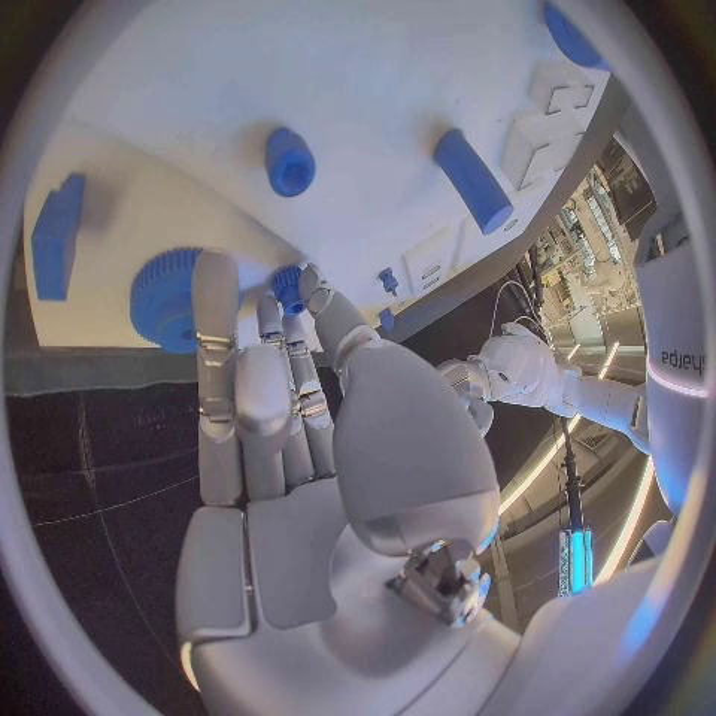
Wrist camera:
Do you think point x=284, y=230 or point x=382, y=315 is closer to the camera? Looks like point x=284, y=230.
Do you think point x=373, y=264 or point x=252, y=245 is closer to the camera? Looks like point x=252, y=245.
Do you think point x=393, y=302 or point x=381, y=287 is closer to the camera? Looks like point x=381, y=287.
What's the z-distance of point x=419, y=279 from the camera (inches)? Close to 8.9 in.
how far between point x=252, y=245 and point x=381, y=287
Answer in inches. Estimated: 6.0 in.
Roughly how far is point x=382, y=315 from point x=373, y=264 in the actual scene (inches)? The distance is about 5.2 in.
